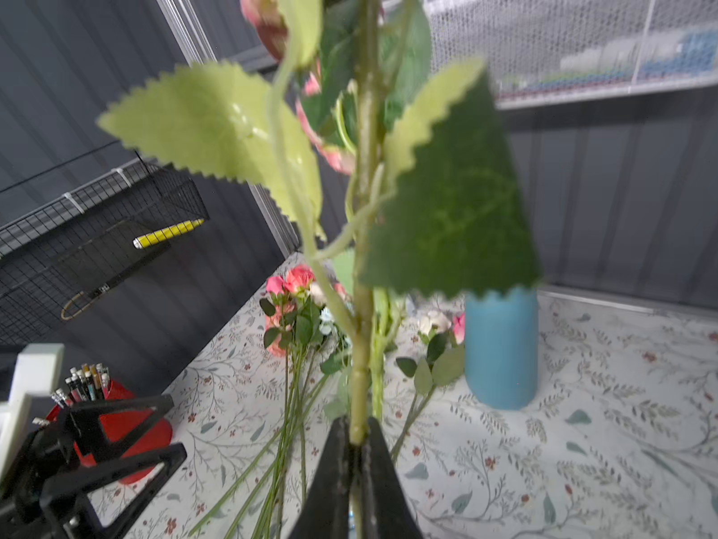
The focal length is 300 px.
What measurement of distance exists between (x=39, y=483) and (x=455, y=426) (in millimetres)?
440

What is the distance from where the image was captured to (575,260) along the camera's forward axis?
54.2 cm

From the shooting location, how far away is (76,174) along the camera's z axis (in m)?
0.528

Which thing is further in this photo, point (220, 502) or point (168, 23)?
point (168, 23)

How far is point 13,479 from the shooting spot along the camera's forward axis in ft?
0.687

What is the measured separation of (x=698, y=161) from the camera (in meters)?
0.379

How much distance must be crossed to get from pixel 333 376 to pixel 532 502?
0.331 m

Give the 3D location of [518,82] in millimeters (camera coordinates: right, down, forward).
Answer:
(186, -204, 349)

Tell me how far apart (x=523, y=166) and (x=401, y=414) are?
1.373ft

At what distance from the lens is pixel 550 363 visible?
18.54 inches

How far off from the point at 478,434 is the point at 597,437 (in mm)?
143

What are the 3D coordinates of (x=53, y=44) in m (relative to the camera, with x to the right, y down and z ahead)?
(-0.502, -0.347, 0.482)

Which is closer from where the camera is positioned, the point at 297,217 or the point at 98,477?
the point at 297,217

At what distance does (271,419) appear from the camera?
53.6 cm

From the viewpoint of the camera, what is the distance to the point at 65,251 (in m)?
0.528

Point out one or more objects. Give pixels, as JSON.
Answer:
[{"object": "green stem", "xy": [364, 336]}]

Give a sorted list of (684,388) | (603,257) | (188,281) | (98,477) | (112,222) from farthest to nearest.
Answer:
(188,281), (112,222), (603,257), (684,388), (98,477)

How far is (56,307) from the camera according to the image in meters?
0.533
